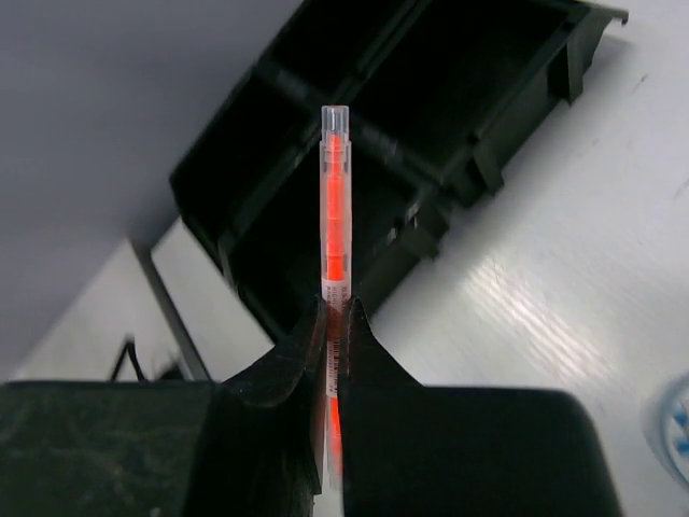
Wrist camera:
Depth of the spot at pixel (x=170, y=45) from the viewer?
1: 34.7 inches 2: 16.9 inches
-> 2
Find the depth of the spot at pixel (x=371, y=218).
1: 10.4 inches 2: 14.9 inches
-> 2
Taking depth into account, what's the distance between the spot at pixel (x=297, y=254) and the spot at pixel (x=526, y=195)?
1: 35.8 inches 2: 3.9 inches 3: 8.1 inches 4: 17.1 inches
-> 3
